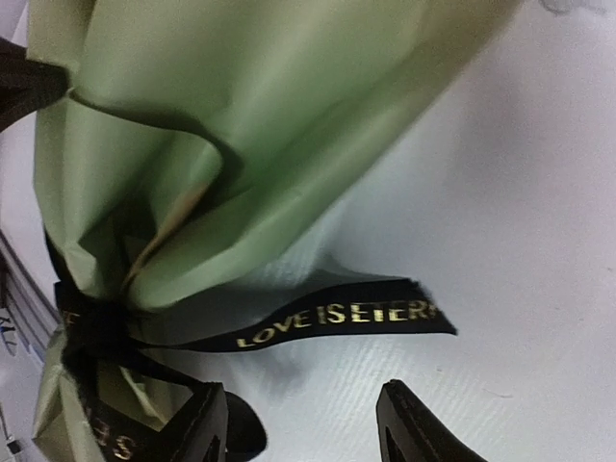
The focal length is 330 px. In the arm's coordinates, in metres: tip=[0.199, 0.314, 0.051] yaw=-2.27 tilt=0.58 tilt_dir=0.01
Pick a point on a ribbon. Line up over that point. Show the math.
Ribbon: pixel (336, 322)
Where the gripper would land: (354, 339)
Gap right in the picture: about -0.005 m
Gap up in the picture: about 0.011 m
Picture right, in the arm's axes = (cos(yaw), sin(yaw)) = (cos(-2.27), sin(-2.27)) = (-0.644, -0.765)
Picture up, in the arm's axes = (-sin(yaw), cos(yaw)) = (0.765, -0.644)
Move = gap right * picture right + gap up * picture up = -0.005 * (-0.644, -0.765) + 0.011 * (0.765, -0.644) = (0.012, -0.003) m
New position = tip + move = (0.199, 0.314) + (0.012, -0.003) = (0.211, 0.311) m
Length of the move = sqrt(0.012^2 + (-0.003)^2) = 0.012 m
Already lined up (within 0.02 m)? 0.012 < 0.02, so yes
